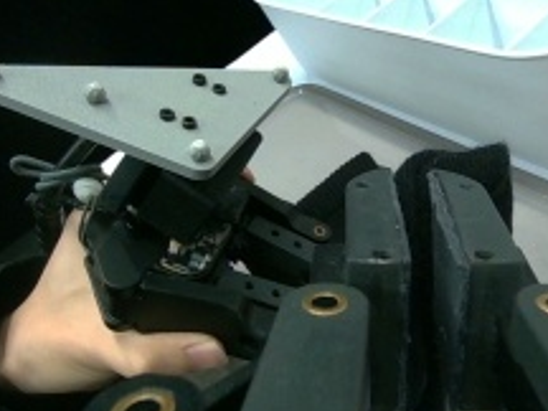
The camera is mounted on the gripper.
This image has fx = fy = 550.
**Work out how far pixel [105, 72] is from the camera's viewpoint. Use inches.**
approx. 7.0 in

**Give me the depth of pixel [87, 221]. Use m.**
approx. 0.207 m

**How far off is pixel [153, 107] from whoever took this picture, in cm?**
approx. 17.5 cm

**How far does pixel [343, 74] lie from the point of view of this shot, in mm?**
approx. 379 mm

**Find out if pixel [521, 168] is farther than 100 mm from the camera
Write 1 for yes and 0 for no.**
1

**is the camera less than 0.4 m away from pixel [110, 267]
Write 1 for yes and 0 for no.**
1

